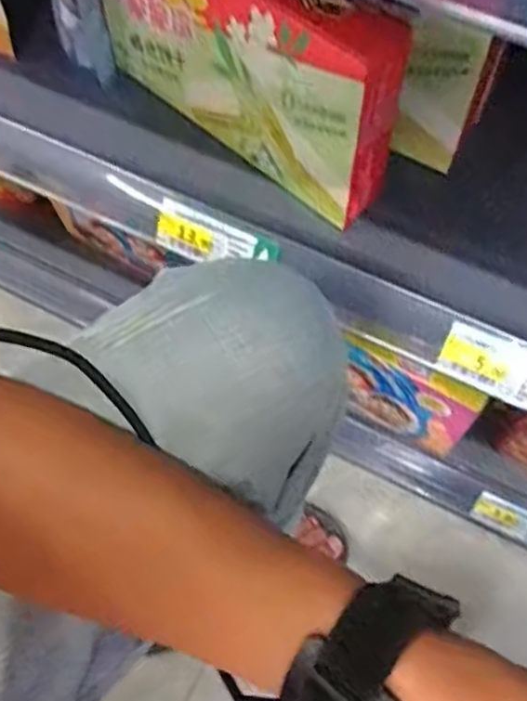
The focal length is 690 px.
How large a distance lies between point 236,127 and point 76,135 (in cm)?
16.3

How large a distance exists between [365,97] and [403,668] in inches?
11.90

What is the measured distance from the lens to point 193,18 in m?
0.45

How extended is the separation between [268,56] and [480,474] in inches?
18.07

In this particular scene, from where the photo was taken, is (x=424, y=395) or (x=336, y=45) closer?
(x=336, y=45)

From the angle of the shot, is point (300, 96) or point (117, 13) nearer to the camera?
point (300, 96)

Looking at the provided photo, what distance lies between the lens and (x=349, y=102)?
39.4cm

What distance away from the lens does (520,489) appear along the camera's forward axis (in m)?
0.68

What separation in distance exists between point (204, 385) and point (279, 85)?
0.710 ft

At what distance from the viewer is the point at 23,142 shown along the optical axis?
0.55 meters

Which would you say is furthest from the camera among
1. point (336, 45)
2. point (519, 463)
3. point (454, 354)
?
point (519, 463)

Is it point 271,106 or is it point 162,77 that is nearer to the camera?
point 271,106

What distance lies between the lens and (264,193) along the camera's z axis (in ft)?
1.64

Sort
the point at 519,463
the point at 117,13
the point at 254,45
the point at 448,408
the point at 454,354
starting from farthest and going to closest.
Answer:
the point at 519,463, the point at 448,408, the point at 117,13, the point at 454,354, the point at 254,45

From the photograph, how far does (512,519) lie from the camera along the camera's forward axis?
69.4 cm

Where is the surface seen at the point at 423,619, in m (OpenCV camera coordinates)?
(0.048, 0.081, 0.200)

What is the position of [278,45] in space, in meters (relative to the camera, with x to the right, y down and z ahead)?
(0.008, -0.171, 0.405)

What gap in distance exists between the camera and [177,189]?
51.5 cm

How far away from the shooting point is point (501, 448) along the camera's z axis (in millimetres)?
675

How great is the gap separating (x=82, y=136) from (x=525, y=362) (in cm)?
38.8

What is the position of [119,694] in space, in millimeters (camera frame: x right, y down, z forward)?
(-153, 366, 706)

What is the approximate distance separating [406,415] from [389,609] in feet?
1.53

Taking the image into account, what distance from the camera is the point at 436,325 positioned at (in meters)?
0.48
